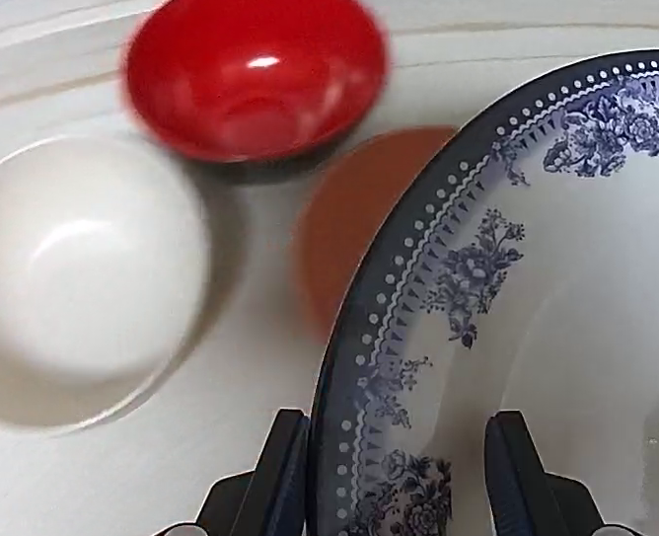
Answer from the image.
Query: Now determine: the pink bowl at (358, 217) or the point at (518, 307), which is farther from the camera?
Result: The pink bowl at (358, 217) is more distant.
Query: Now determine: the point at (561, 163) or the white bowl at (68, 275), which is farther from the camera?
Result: The white bowl at (68, 275) is more distant.
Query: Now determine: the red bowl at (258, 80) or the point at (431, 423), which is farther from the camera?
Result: The red bowl at (258, 80) is more distant.
